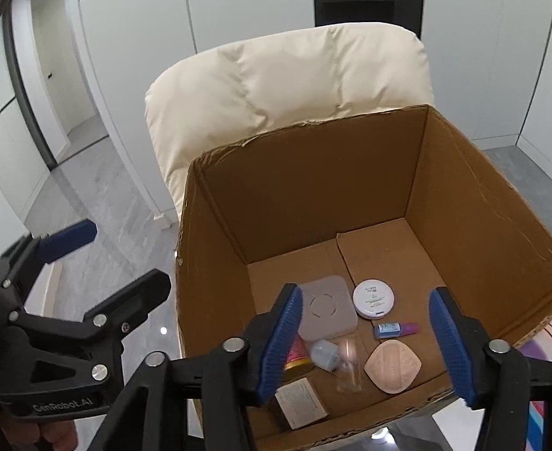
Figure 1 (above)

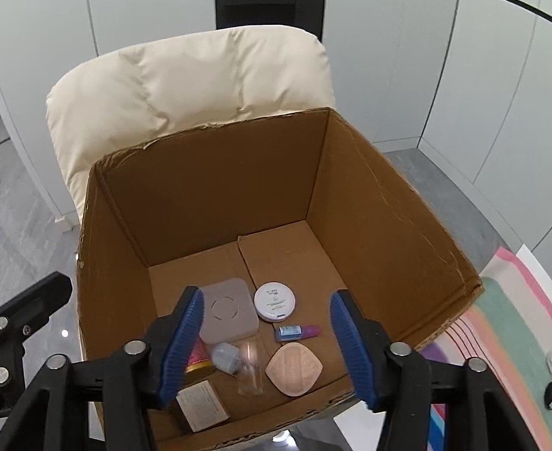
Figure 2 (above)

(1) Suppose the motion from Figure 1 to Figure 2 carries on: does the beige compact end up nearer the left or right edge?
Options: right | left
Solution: left
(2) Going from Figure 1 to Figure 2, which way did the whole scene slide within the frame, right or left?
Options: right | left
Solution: left
